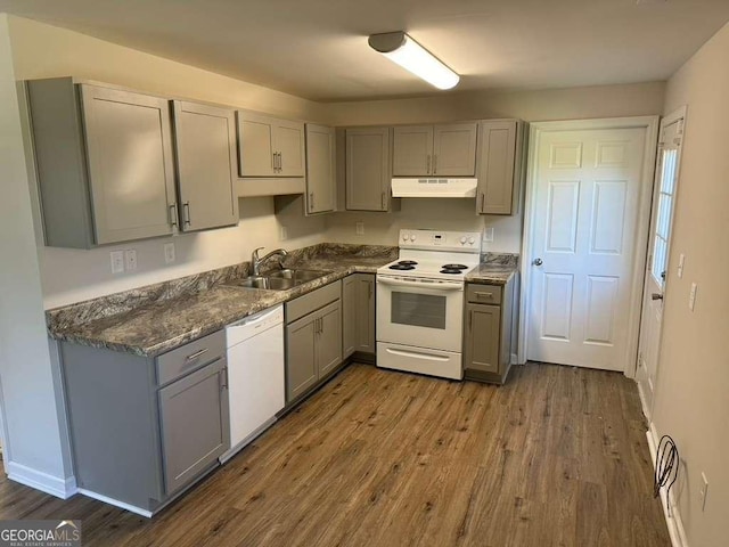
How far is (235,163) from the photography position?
3.17m

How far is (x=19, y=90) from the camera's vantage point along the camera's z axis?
2273 millimetres

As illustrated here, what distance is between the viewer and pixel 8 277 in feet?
8.19

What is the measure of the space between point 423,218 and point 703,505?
3.18 metres

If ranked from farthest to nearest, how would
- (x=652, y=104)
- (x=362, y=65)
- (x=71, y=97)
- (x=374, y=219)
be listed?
(x=374, y=219) > (x=652, y=104) > (x=362, y=65) > (x=71, y=97)

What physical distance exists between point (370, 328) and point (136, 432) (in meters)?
2.30

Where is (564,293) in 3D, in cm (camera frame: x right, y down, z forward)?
(172, 17, 434)

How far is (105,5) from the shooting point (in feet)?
6.75

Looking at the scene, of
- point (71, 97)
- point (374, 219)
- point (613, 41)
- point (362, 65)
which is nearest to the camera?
point (71, 97)

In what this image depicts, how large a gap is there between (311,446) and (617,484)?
5.78 ft

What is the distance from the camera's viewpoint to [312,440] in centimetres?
321

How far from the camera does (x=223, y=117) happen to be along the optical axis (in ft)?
10.0

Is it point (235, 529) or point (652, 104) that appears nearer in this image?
point (235, 529)

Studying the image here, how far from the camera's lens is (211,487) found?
2725mm

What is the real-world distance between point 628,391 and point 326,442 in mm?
2415

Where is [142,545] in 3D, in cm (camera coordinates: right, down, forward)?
(-101, 124, 229)

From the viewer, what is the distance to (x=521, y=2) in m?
2.01

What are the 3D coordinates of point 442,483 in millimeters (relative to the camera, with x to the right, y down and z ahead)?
(430, 1158, 2770)

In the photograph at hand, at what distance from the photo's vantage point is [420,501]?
2611 mm

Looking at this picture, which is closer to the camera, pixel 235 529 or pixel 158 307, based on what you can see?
pixel 235 529

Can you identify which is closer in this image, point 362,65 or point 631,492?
point 631,492

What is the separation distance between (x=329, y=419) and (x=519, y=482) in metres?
1.32

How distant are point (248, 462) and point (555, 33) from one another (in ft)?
9.33
